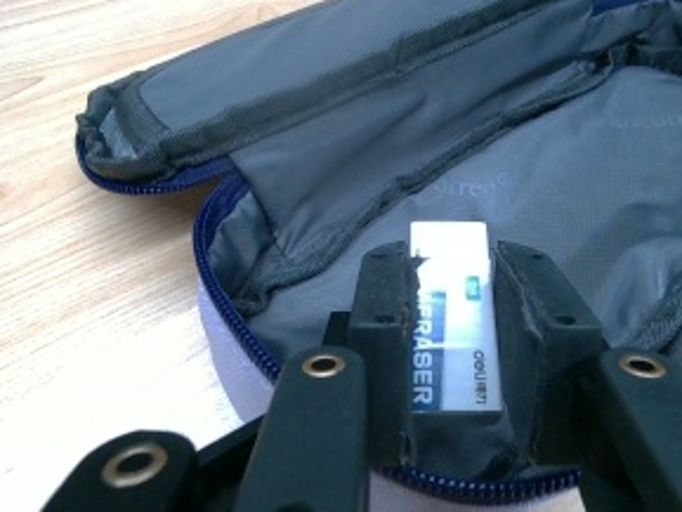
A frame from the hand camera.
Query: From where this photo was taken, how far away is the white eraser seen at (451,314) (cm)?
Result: Approximately 10.6 cm
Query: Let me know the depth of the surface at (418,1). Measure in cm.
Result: Approximately 19.2 cm
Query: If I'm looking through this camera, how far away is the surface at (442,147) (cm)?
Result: Approximately 18.2 cm
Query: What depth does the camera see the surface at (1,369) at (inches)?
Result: Approximately 6.2 in
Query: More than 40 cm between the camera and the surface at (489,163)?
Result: Nope
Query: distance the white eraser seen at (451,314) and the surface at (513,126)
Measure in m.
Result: Approximately 0.112 m
